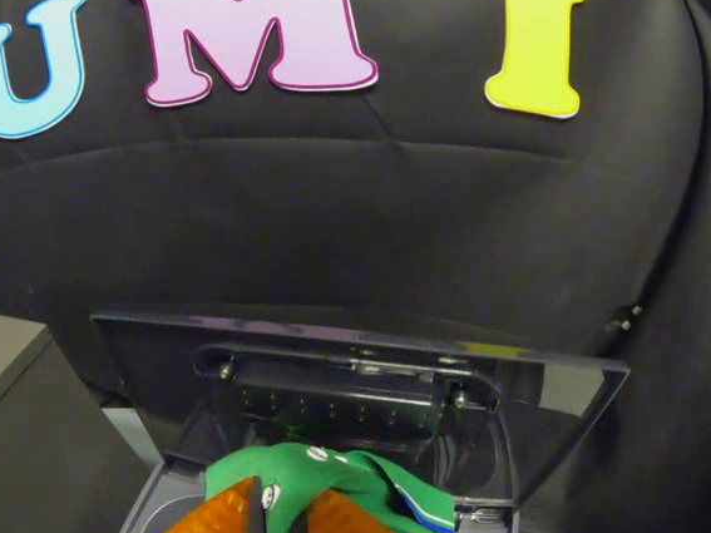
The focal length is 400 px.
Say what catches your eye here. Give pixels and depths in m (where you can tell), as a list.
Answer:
- green garment (345,484)
- raised lid (370,369): 0.253 m

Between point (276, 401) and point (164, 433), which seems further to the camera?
point (164, 433)

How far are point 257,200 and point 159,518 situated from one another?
0.555 metres

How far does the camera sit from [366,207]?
2.138 ft

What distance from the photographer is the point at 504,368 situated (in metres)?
0.244

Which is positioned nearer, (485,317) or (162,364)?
(162,364)

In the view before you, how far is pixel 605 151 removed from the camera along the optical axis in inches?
22.58

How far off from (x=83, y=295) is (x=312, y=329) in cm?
77.3

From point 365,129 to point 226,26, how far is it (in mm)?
287

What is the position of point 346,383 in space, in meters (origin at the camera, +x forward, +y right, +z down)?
(0.251, -0.004, 0.085)

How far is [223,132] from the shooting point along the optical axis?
58.3cm

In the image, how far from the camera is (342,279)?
72.6 cm

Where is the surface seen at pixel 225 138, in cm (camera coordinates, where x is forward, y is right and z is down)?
(59.0, -19.7, -23.8)

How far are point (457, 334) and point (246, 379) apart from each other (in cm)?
60.1

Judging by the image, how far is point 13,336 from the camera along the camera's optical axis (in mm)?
238

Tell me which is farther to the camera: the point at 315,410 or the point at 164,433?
the point at 164,433

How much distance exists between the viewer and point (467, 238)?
673 millimetres

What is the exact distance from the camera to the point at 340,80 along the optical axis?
1.780 ft
